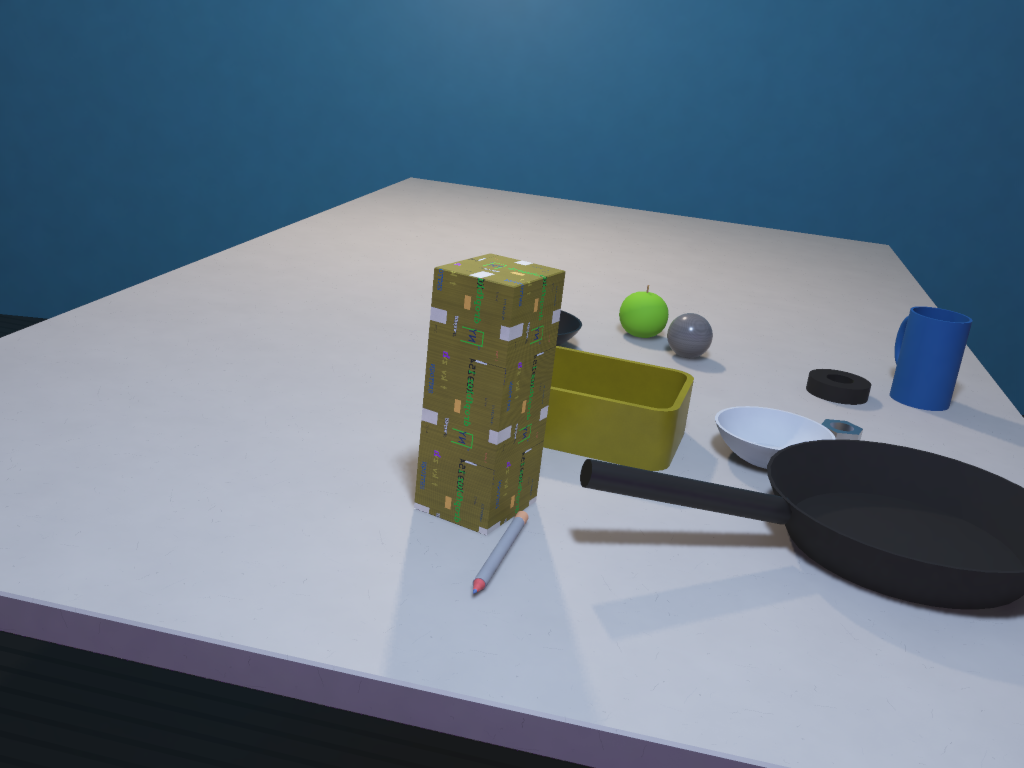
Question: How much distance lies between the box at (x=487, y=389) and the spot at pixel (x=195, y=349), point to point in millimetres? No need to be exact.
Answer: 494 millimetres.

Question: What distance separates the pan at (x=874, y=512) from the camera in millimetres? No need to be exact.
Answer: 897 millimetres.

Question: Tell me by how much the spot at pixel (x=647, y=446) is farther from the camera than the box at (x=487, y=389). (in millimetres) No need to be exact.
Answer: 179 millimetres.

